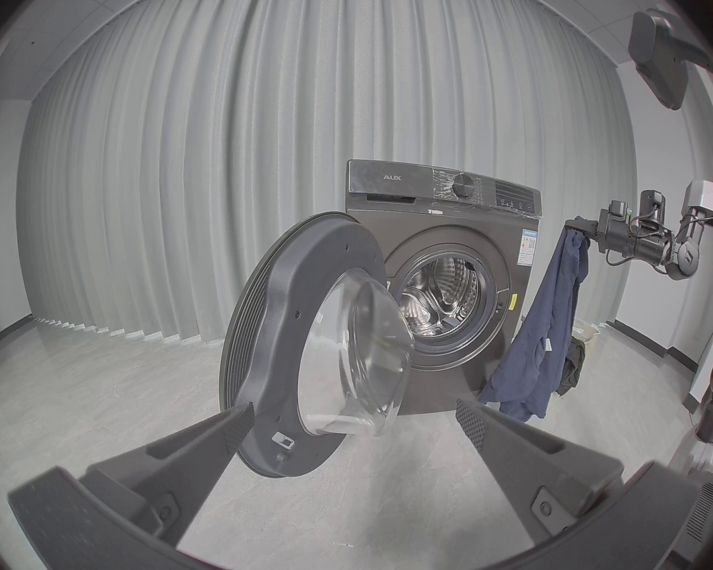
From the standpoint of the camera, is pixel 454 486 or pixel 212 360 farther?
pixel 212 360

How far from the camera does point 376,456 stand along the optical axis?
57.9cm

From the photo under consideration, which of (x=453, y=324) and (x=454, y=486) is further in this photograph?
(x=453, y=324)

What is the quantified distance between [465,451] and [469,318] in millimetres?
470

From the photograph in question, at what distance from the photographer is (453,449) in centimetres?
58.8

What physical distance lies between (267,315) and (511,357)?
0.622 m

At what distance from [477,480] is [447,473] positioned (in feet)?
0.332

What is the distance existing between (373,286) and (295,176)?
0.815m

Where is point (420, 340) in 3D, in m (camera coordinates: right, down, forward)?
(0.215, 0.184, 0.694)

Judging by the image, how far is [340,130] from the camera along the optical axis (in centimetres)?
89.2

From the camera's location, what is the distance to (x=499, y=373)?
54.5 centimetres

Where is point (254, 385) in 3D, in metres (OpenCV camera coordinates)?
(-0.101, 0.099, 0.188)

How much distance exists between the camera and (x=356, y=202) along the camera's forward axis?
1.709ft

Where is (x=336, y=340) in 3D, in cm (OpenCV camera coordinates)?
(-2.5, 6.9, 26.4)

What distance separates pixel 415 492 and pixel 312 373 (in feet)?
1.881

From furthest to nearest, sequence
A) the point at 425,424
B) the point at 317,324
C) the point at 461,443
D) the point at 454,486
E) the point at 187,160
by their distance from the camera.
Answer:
the point at 187,160
the point at 425,424
the point at 461,443
the point at 454,486
the point at 317,324

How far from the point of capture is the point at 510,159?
1.001 metres

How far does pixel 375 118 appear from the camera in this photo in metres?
0.886

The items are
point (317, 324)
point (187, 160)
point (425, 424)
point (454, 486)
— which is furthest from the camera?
point (187, 160)

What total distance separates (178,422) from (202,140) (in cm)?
130.4

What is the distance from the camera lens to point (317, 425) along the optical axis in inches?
10.36

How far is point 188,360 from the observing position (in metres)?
0.959
